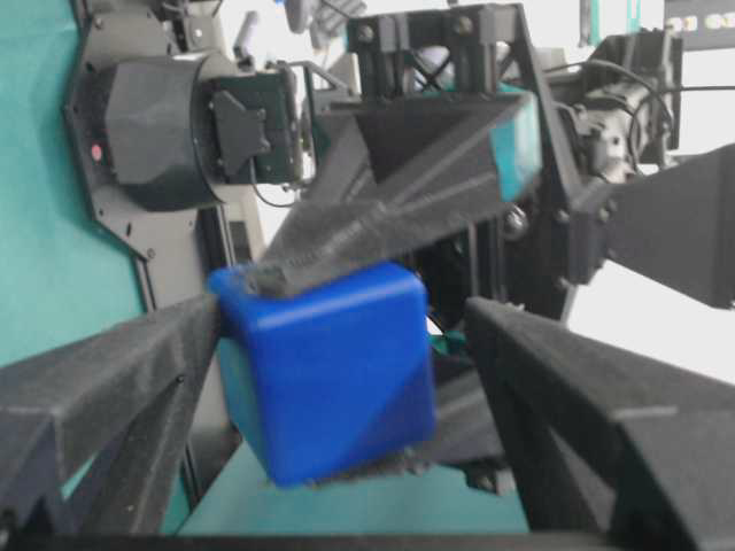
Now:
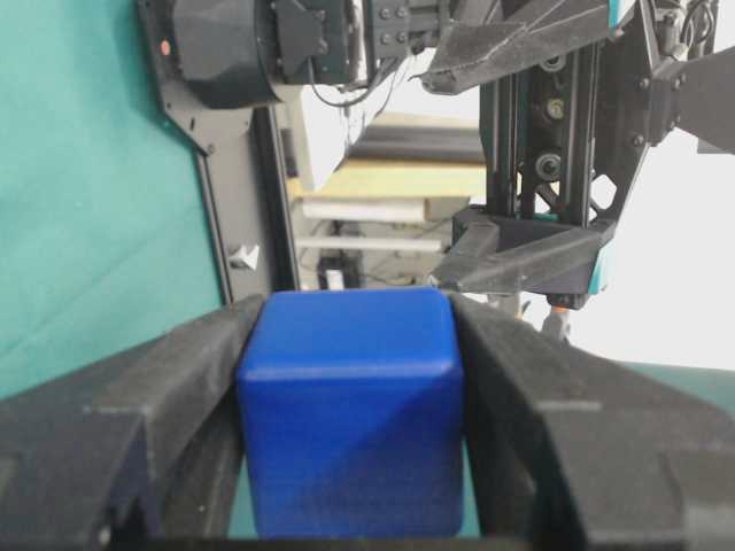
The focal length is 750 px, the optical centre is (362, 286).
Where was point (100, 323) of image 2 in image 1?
hidden
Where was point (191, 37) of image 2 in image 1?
[124, 140]
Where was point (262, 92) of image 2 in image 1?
[202, 194]
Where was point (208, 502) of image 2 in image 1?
on the gripper
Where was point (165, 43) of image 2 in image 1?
[97, 147]
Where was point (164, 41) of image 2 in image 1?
[95, 146]
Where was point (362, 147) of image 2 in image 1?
hidden
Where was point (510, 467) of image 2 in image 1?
on the gripper
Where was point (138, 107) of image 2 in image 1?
[68, 215]
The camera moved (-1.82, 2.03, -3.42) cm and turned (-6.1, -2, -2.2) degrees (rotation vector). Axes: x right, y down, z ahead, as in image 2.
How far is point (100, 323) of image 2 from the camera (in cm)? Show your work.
Same point in image 1: hidden, so can't triangulate
Depth by eye: about 53.4 cm
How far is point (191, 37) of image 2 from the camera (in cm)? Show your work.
Same point in image 1: (124, 140)
Lens distortion: small
Corrected for the turn = (124, 140) rotated by (6.1, 2, 2.2) degrees = (154, 48)
Disparity in x = 154 - 191 = -37 px
Pixels from centre = 154 - 362 = -208 px
Depth = (focal length * move right - pixels from centre * move ahead) / disparity = (750 * (-1.82) - (-208) * (-3.42)) / (-37) = (-1365 - 711.36) / (-37) = -2076.36 / (-37) = 56.1 cm
